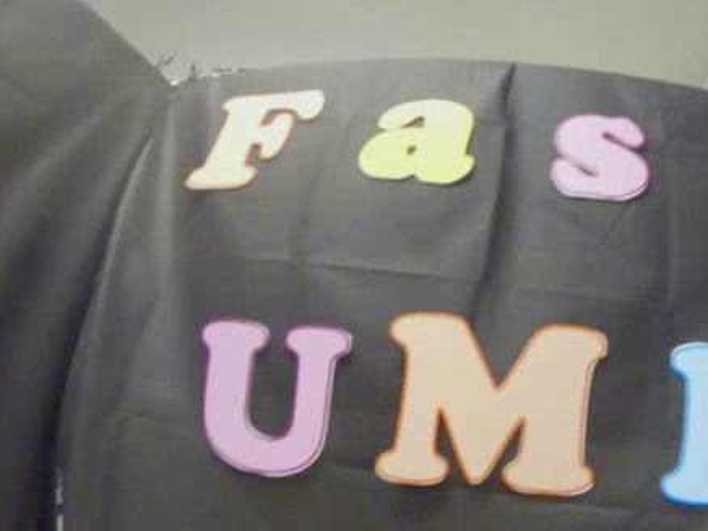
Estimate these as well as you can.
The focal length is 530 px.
What distance separates point <130, 260> from the camera (m)? Number only.
Answer: 1.155
What distance separates point <411, 504> from the camera (m)? Number only.
Answer: 0.784
What distance separates point <388, 114> from the camera (m)? Number only.
Answer: 1.137
What distance separates point <448, 332> from the camera (m)? Number only.
Answer: 0.882
What distance separates point <20, 197> from the camera (m)? Number only.
Answer: 0.973
What distance separates point <513, 374> from the camera (m)? Number only.
Answer: 0.819
Need depth of point <367, 177> from the camera. Report lengths in m. Number only.
Answer: 1.072
